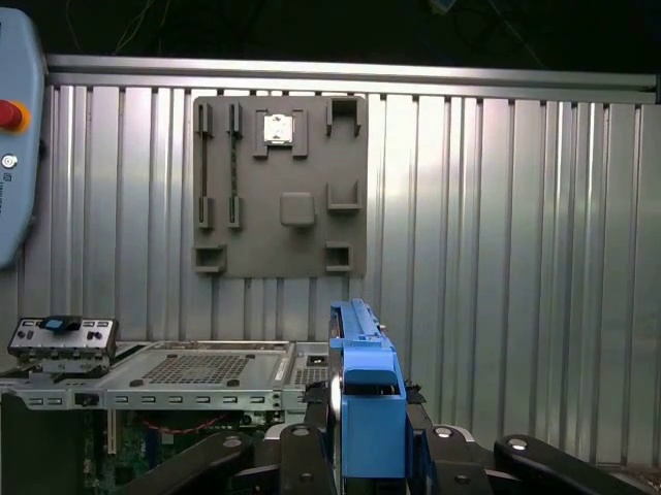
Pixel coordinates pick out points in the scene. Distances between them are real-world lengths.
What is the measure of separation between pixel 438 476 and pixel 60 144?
0.558 metres

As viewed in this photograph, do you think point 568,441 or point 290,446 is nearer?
point 290,446

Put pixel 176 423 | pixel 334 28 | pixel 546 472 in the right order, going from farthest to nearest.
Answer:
pixel 334 28 > pixel 176 423 > pixel 546 472

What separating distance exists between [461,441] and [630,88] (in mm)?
580

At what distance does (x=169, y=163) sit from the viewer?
490 mm

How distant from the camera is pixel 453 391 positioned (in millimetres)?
502

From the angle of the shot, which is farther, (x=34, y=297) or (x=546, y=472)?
(x=34, y=297)

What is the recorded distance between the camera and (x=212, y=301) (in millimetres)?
495

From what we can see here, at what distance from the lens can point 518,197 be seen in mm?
500

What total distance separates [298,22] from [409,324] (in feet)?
3.752

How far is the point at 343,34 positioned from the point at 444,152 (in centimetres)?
97.2

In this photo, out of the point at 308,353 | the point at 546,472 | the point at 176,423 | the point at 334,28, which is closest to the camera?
the point at 546,472

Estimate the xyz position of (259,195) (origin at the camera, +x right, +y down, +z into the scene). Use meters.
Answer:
(-0.084, -0.068, 0.486)

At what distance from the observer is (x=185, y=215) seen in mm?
492

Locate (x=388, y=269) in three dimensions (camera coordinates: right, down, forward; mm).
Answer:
(71, 21, 498)

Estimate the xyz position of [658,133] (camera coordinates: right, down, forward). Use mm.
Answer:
(408, -148, 503)

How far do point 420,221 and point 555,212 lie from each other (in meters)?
0.168

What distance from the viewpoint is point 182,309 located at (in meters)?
0.496

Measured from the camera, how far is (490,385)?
503 mm

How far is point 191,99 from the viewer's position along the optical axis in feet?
1.608

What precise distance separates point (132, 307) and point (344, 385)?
1.431 ft

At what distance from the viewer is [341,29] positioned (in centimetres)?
128.1
